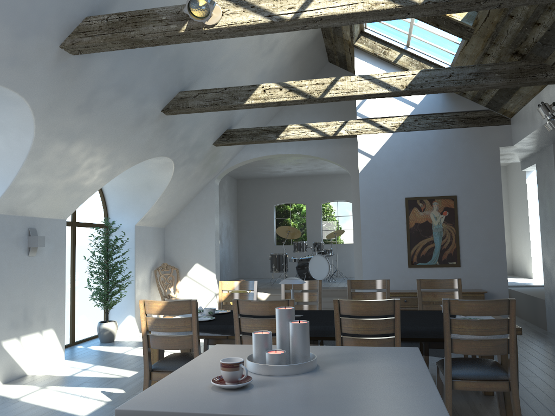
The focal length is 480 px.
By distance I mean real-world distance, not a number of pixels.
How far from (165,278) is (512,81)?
647cm

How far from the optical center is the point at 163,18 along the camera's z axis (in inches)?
151

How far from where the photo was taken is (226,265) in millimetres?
13100

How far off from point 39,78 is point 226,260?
941 centimetres

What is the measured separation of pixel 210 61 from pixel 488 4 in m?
3.40

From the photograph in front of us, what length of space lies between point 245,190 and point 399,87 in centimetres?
931

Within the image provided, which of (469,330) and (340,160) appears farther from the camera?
(340,160)

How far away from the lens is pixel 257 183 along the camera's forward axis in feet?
47.0

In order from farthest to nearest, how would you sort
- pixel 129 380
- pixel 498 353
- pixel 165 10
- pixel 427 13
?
pixel 129 380, pixel 165 10, pixel 427 13, pixel 498 353

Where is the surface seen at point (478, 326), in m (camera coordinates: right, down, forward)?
(1.35, 0.80, 3.22)

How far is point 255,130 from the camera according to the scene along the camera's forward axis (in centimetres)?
777

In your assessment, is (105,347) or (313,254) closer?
(105,347)

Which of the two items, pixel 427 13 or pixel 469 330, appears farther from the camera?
pixel 427 13

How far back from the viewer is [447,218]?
7.08 meters

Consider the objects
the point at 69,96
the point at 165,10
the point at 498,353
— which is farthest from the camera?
the point at 69,96

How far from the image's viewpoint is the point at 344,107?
8.78 meters

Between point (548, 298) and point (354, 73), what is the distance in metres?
4.92

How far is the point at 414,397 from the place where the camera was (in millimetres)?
1578

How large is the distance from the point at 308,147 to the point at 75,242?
4.29 meters

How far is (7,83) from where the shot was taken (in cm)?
392

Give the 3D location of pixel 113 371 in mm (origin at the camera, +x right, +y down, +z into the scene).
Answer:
(-1895, 1888, 5536)

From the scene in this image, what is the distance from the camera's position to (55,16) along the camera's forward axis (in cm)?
376

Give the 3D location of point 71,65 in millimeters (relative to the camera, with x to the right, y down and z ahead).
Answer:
(-1837, -1267, 4281)
